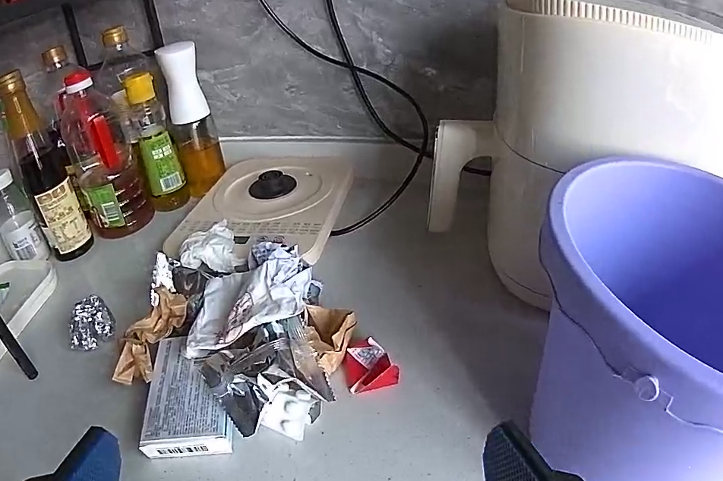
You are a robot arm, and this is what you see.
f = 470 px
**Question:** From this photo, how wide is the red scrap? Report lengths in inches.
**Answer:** 1.4

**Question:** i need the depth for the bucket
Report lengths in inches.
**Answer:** 9.4

